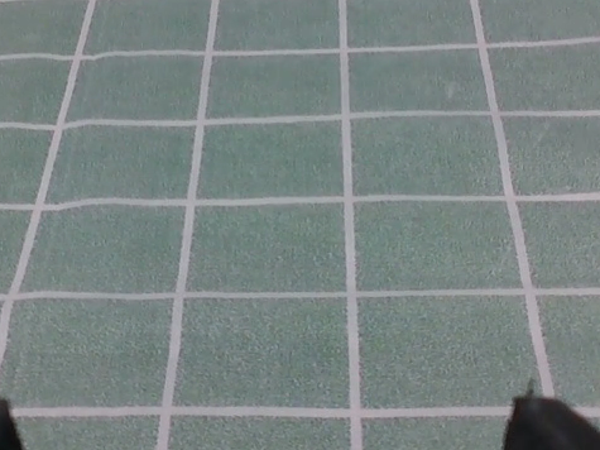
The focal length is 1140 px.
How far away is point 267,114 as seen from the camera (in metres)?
0.378

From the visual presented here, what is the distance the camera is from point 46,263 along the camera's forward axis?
1.087 feet

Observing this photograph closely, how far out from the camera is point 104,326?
31.3 cm

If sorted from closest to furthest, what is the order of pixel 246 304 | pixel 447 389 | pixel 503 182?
1. pixel 447 389
2. pixel 246 304
3. pixel 503 182

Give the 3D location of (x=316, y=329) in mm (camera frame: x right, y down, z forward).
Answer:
(4, 28, 310)

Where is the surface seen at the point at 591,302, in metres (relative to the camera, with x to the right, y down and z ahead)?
(0.079, 0.021, 0.314)

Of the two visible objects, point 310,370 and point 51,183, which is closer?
point 310,370

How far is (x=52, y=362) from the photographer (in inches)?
12.02

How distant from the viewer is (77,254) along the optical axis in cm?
33.3

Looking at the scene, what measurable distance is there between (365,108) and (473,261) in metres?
0.076

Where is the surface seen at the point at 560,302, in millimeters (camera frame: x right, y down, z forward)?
(70, 21, 315)

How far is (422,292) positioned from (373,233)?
27 mm

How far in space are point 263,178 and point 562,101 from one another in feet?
0.338

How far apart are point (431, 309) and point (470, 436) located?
0.042 m

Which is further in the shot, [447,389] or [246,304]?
[246,304]

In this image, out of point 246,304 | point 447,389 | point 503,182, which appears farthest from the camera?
point 503,182

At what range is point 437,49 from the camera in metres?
0.400

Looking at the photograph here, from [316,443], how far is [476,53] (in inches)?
6.71

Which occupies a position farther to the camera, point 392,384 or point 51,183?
point 51,183

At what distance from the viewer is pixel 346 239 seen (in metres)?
0.335

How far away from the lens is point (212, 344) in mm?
308

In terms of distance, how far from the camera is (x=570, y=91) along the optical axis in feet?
1.249

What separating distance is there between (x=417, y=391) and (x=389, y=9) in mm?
175
